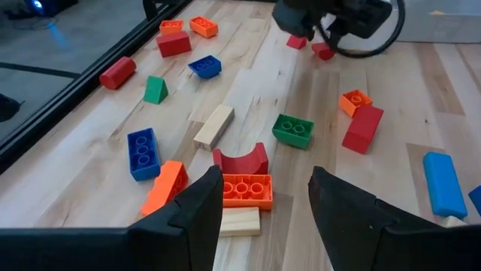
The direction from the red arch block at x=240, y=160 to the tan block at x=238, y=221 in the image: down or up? Down.
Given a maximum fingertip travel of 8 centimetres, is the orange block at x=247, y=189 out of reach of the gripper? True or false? True.
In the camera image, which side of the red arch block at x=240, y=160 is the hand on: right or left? Right.
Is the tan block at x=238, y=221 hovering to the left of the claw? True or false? True.
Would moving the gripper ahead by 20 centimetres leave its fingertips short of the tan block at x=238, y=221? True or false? False.
